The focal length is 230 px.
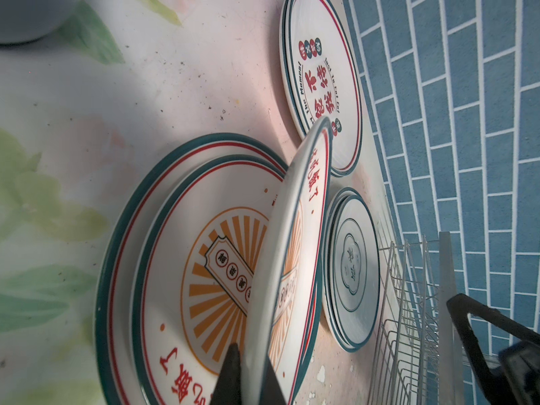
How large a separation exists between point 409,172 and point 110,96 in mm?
633

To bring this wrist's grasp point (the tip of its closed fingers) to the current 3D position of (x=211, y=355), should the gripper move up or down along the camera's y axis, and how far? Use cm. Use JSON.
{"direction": "down", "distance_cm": 2.8}

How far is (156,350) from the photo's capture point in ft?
0.33

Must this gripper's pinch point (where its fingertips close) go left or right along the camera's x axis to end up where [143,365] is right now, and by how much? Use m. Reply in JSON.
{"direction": "left", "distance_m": 0.046}

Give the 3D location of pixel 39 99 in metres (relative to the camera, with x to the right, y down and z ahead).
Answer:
(-0.103, -0.043, 0.094)

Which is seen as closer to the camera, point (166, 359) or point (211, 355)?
point (166, 359)

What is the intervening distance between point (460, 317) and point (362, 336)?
0.13m

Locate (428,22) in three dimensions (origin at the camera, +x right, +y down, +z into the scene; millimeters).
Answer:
(269, -288, 455)

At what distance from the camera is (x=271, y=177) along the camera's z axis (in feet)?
0.62

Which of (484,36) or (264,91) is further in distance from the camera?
(484,36)

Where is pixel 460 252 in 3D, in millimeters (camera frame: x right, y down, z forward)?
(487, 123, 639)

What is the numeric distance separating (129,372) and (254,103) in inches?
8.09

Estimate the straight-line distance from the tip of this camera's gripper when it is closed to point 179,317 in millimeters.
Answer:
47

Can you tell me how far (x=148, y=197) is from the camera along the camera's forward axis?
103 mm

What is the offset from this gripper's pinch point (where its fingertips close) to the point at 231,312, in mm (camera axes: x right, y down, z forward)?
(-15, 10, 55)

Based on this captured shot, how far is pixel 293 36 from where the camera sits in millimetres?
256

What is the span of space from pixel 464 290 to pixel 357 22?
0.70 metres

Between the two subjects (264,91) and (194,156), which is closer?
(194,156)

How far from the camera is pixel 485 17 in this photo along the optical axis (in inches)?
16.77

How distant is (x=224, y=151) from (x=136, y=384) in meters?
0.12

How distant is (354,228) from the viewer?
34.4 cm

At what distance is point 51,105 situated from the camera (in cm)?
9.7

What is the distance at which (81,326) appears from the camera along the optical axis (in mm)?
93

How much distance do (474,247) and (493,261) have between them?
5.3 centimetres

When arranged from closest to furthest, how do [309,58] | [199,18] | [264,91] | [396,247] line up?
[199,18] < [264,91] < [309,58] < [396,247]

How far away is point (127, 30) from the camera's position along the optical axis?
130 mm

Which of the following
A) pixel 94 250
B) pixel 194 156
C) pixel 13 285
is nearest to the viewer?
pixel 13 285
